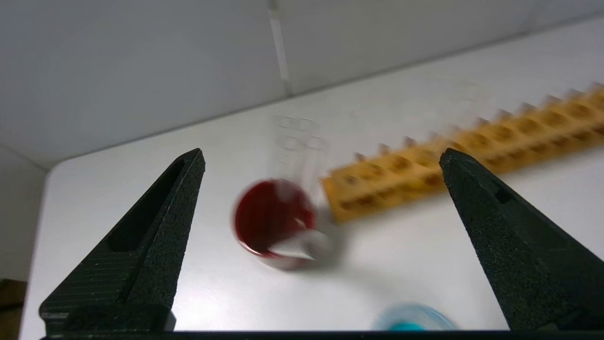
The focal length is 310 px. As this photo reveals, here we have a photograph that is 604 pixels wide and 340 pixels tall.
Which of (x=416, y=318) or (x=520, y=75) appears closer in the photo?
(x=416, y=318)

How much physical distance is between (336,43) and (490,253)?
14.95 inches

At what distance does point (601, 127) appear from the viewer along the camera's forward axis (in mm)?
389

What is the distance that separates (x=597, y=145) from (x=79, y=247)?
27.18 inches

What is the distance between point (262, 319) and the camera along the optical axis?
13.33 inches

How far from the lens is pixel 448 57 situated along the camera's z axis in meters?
0.488

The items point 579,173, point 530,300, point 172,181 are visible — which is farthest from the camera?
point 579,173

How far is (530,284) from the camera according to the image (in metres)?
0.074

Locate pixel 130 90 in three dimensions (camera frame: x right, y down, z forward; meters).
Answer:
(-0.222, -0.101, 0.399)

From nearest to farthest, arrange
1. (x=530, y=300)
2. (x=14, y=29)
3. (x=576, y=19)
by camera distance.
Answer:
(x=530, y=300)
(x=14, y=29)
(x=576, y=19)

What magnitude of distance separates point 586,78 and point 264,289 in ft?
1.783

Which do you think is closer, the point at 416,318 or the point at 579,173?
the point at 416,318

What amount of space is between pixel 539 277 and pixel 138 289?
93 millimetres

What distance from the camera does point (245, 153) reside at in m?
0.443

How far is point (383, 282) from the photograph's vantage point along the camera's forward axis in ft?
1.127

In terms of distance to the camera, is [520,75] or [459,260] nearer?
[459,260]

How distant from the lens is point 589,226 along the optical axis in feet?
1.145

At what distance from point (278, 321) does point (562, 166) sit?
401 mm

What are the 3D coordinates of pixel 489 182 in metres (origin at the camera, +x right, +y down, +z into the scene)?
(0.059, 0.005, 0.094)

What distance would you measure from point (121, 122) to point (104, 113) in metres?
0.027

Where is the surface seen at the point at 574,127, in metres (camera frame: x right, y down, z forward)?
(0.293, -0.043, 0.321)

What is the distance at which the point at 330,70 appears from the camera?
0.456 m

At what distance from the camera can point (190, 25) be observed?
0.343 metres
